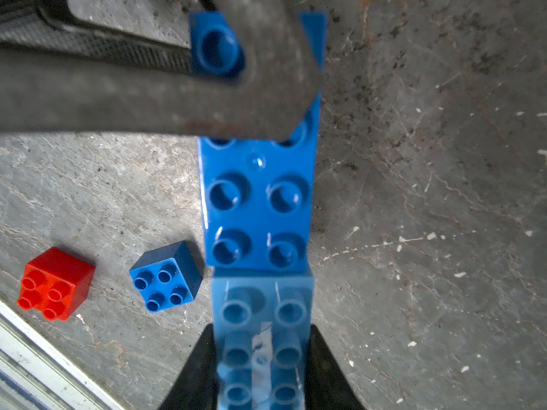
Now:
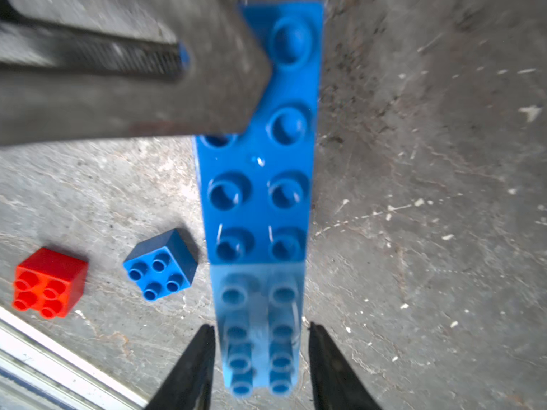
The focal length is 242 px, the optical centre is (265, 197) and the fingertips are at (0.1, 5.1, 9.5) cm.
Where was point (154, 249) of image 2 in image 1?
[162, 259]
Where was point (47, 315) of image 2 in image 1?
[48, 316]
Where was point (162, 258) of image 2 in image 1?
[168, 269]
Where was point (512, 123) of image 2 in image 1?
[529, 164]
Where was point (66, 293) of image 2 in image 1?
[71, 296]
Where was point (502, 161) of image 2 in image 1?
[518, 201]
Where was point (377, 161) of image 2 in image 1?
[390, 191]
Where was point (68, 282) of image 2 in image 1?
[73, 284]
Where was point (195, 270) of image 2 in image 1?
[199, 285]
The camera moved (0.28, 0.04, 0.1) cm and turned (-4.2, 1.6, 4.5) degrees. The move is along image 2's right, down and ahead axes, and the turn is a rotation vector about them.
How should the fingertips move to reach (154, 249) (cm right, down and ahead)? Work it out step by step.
Same point in image 1: (162, 259)
Lens distortion: small
Corrected for the turn = (162, 259) rotated by (4.2, -1.6, -4.5) degrees = (160, 249)
Parallax in x = 160 - 154 = 6 px, too small to triangulate
Depth by eye ≈ 14.5 cm
Right of the camera ≈ -6.6 cm
Down from the camera ≈ 2.9 cm
Offset = (right, down, depth) - fingertips = (-6.6, 2.9, 14.5) - (0.1, 5.1, 9.5) = (-6.7, -2.2, 5.0) cm
Between the fingers? no
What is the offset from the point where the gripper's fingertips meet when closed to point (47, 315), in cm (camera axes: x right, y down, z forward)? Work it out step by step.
Same point in image 1: (48, 316)
Lens distortion: small
Corrected for the turn = (48, 316) rotated by (4.2, -1.6, -4.5) degrees = (53, 314)
Parallax in x = 53 - 47 = 6 px, too small to triangulate
Depth by eye ≈ 15.7 cm
Right of the camera ≈ -14.2 cm
Down from the camera ≈ 7.1 cm
Offset = (right, down, depth) - fingertips = (-14.2, 7.1, 15.7) - (0.1, 5.1, 9.5) = (-14.3, 2.0, 6.2) cm
Between the fingers? no
